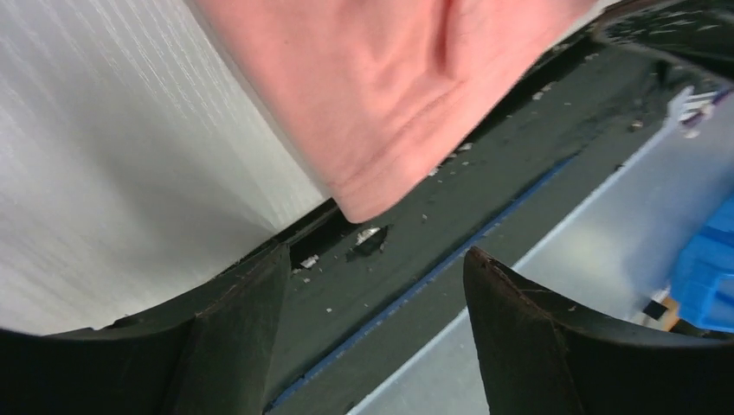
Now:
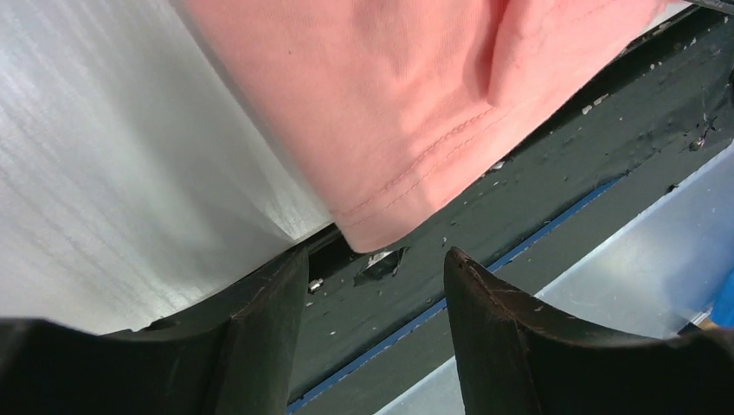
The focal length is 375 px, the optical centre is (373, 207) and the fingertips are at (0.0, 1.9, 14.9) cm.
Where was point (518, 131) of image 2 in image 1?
[482, 105]
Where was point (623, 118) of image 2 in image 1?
[569, 103]
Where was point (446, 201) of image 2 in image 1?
[425, 173]
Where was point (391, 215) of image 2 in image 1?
[379, 186]
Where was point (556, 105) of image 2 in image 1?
[510, 83]
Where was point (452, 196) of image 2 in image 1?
[430, 168]
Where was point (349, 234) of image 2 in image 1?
[344, 205]
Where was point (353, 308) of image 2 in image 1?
[346, 284]
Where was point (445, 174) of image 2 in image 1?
[422, 147]
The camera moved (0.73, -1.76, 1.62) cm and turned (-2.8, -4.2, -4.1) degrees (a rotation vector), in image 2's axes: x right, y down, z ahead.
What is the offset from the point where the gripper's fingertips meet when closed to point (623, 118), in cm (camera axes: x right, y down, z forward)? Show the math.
Same point in image 1: (569, 103)
Lens distortion: small
Corrected for the turn = (569, 103) rotated by (2.8, 4.2, 4.1) degrees = (617, 94)
Shift in y = 94 - 118 = -24 px
Pixels from centre = 94 - 207 = -113 px
Depth = (focal length × move down - pixels from centre × move ahead) / shift = (375 × (-1.76) - (-113) × 1.62) / (-24) = (-660 - (-183.06)) / (-24) = -476.94 / (-24) = 19.9 cm
Right of the camera ≈ 13.5 cm
Down from the camera ≈ -4.8 cm
From the fingertips = (right, down, depth) - fingertips = (13.5, -4.8, 19.9) - (0.0, 1.9, 14.9) = (13.5, -6.7, 5.0) cm
If I closed now, would that point be between the fingertips? no
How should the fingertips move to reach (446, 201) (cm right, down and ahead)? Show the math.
Same point in image 1: (425, 173)
Lens distortion: small
Corrected for the turn = (425, 173) rotated by (2.8, 4.2, 4.1) degrees = (457, 159)
Shift in y = 159 - 201 = -42 px
Pixels from centre = 159 - 207 = -48 px
Depth = (focal length × move down - pixels from centre × move ahead) / shift = (375 × (-1.76) - (-48) × 1.62) / (-42) = (-660 - (-77.76)) / (-42) = -582.24 / (-42) = 13.9 cm
Right of the camera = (x - centre x) × depth / focal length = (446 - 373) × 13.9 / 375 = 2.7 cm
Down from the camera = (y - centre y) × depth / focal length = (201 - 207) × 13.9 / 375 = -0.2 cm
From the fingertips = (right, down, depth) - fingertips = (2.7, -0.2, 13.9) - (0.0, 1.9, 14.9) = (2.7, -2.1, -1.0) cm
If I closed now, would that point be between the fingertips? no
